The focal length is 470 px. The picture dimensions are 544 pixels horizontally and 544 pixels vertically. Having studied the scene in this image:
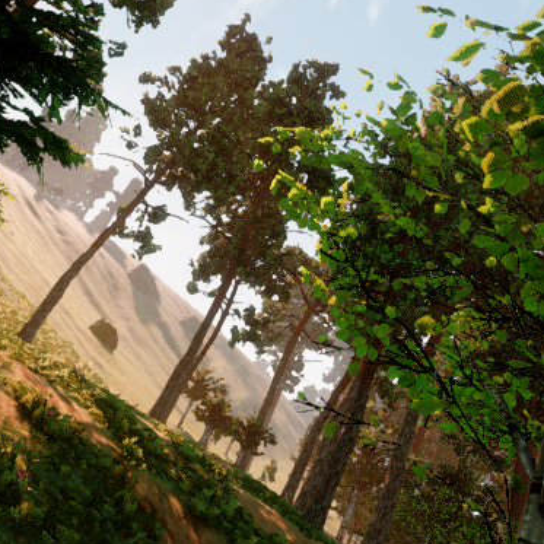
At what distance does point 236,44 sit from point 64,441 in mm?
28088

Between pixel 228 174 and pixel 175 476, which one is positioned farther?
pixel 228 174

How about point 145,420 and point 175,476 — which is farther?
point 145,420

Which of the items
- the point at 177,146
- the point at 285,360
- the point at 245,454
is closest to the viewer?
the point at 177,146

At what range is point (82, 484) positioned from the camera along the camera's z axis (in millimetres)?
7247

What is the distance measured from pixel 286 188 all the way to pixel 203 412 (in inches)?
861

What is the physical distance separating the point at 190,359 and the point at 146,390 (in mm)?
29850

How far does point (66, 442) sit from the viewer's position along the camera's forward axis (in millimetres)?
7851

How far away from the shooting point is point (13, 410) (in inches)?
293

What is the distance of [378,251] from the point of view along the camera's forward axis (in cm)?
2045

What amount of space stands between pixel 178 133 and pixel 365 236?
11516 mm

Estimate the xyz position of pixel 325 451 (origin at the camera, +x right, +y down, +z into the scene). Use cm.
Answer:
(297, 1072, 2875)

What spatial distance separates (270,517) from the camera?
13584 mm

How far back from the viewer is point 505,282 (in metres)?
30.7

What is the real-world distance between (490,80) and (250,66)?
2692cm

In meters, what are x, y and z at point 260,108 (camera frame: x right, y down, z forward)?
(-0.96, -10.36, 29.75)

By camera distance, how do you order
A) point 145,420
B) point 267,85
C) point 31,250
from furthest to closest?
point 31,250, point 267,85, point 145,420

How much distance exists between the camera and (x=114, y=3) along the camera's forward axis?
85.4 feet

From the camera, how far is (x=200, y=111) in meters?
26.7

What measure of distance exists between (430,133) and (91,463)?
8.55 m

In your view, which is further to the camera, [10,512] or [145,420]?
[145,420]

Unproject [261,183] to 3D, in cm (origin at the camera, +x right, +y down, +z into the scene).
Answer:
(-111, -718, 3783)

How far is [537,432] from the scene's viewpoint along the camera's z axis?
23.2 feet
